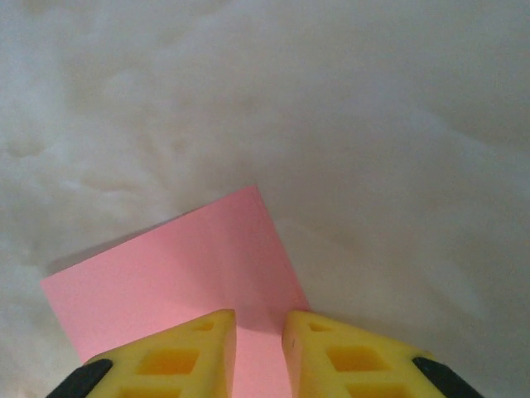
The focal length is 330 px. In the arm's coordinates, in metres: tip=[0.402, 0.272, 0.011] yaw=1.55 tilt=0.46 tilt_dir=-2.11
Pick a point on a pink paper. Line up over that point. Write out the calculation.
Pink paper: at (218, 257)
Where the gripper would land: (269, 322)
Gap right in the image ~ -0.016 m
Gap up in the image ~ 0.018 m
Image right, in the arm's axes = (cos(yaw), sin(yaw)) = (cos(1.55), sin(1.55)) = (0.021, 1.000)
Image up, in the arm's axes = (-sin(yaw), cos(yaw)) = (-1.000, 0.021)
Move = gap right * image right + gap up * image up = -0.016 * (0.021, 1.000) + 0.018 * (-1.000, 0.021) = (-0.018, -0.016) m
Target = tip + move = (0.402, 0.272) + (-0.018, -0.016) = (0.384, 0.256) m
Length of the move = sqrt((-0.018)**2 + (-0.016)**2) = 0.024 m
Lined up before the move (within 0.02 m)? 0.024 >= 0.02, so no
